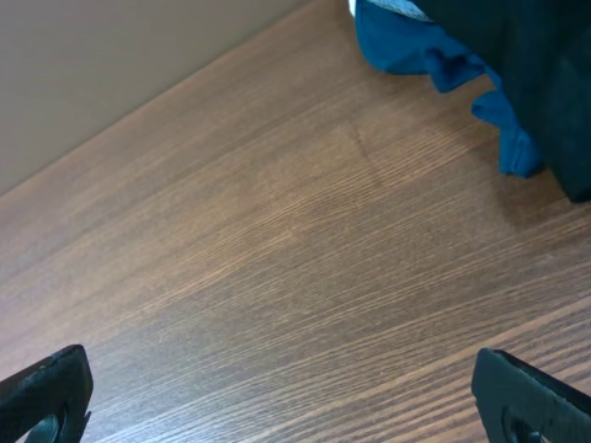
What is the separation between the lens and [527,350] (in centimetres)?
18.9

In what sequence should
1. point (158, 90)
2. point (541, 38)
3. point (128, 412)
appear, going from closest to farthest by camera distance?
point (541, 38) < point (128, 412) < point (158, 90)

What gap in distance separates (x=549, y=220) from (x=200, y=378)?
23.0cm

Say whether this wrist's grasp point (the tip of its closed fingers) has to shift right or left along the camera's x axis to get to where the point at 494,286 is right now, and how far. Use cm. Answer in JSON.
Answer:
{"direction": "right", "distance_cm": 10.7}

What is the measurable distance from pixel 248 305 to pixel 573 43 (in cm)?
23.8

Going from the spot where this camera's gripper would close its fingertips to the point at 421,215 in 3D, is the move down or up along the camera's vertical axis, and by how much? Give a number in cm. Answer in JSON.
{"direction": "up", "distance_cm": 3.8}

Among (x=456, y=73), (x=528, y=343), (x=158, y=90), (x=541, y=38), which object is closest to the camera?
(x=528, y=343)

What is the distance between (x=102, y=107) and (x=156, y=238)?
0.31 meters

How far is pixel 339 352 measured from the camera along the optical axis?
8.99 inches

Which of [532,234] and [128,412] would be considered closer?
[532,234]

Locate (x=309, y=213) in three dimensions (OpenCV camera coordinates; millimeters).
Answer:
(11, -6, 304)

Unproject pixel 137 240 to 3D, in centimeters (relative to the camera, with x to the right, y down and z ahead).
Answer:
(-15.3, 1.8, 38.4)

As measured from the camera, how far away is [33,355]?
1.148 ft

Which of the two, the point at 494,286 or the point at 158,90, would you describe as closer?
the point at 494,286

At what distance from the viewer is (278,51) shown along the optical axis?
493 mm

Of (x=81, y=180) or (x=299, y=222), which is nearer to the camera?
(x=299, y=222)

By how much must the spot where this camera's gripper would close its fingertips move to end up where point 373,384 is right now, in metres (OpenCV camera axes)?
(0.042, 0.051, 0.115)

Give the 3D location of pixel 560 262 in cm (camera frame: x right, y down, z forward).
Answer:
(13.6, 2.1, 20.5)

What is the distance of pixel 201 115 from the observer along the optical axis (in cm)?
48.2

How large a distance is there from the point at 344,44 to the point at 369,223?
0.826 feet

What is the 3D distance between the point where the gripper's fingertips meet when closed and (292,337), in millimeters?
157

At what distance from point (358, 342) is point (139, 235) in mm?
253

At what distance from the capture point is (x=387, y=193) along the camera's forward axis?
28.3 centimetres

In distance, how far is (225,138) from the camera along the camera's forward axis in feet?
1.40

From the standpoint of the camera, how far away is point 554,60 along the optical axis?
8.03 inches

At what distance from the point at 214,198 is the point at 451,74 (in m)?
0.23

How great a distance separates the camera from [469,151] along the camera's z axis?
0.27m
